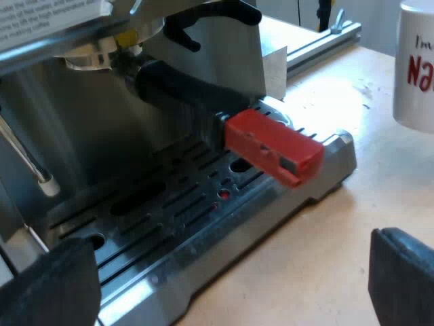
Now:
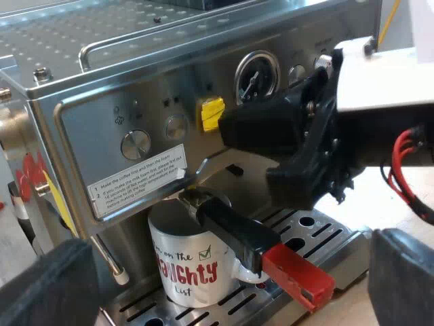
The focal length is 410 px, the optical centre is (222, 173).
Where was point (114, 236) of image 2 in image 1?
[35, 133]
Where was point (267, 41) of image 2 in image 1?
out of view
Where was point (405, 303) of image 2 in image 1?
on the gripper
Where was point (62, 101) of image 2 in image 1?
out of view
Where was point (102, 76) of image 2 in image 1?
out of view
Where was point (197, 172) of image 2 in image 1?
[131, 12]
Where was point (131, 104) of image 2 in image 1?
out of view
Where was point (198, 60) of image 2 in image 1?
out of view
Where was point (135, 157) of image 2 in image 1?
out of view
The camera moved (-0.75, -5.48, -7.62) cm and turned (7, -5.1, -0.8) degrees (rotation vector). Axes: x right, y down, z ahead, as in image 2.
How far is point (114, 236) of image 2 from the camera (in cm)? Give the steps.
Same point in image 1: (35, 133)
Lens distortion: small
With the camera's turn undone = (35, 133) rotated by (-7, 5.1, 0.8) degrees = (78, 182)
Parallax in y = 182 - 236 = -54 px
Pixels from centre = 182 - 173 = 9 px
Depth = (focal length * move down - pixels from centre * move ahead) / parallax = (410 * (-5.48) - 9 * (-7.62)) / (-54) = (-2246.8 - (-68.58)) / (-54) = -2178.22 / (-54) = 40.3 cm
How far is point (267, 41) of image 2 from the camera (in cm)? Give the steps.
Same point in image 1: out of view, so can't triangulate
Depth ≈ 29.6 cm
